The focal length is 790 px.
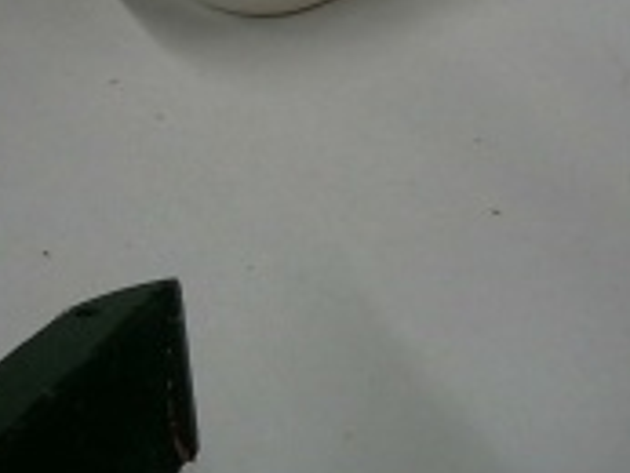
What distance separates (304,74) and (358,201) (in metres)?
0.033

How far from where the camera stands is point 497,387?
0.125 m

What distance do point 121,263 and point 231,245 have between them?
0.061 feet

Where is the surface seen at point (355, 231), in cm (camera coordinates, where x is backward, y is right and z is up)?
(-14.4, 0.8, 0.1)

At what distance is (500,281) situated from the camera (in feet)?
0.442

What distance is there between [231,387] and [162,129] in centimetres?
5.6

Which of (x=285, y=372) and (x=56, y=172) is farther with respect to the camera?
(x=56, y=172)

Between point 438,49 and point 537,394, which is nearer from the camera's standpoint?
point 537,394

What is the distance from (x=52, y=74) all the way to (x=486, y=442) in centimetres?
11.2

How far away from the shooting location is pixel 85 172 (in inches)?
6.21

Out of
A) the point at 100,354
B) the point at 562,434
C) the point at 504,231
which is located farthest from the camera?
the point at 504,231

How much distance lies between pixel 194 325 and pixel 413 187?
1.79 inches

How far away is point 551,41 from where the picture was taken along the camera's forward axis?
0.162m

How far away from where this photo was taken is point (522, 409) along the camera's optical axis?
0.402ft

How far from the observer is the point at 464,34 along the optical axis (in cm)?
16.6

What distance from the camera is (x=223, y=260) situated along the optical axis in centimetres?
14.4

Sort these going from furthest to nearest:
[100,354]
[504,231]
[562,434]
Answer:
[504,231], [562,434], [100,354]

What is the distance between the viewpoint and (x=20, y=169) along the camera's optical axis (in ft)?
0.524

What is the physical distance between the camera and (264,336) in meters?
0.135

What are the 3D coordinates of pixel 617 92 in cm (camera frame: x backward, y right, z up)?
(-15.3, 6.1, 3.0)

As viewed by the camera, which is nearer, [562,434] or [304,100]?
[562,434]

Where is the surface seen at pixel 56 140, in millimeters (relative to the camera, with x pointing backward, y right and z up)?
(-162, -47, 18)

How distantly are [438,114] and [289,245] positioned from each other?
0.131ft
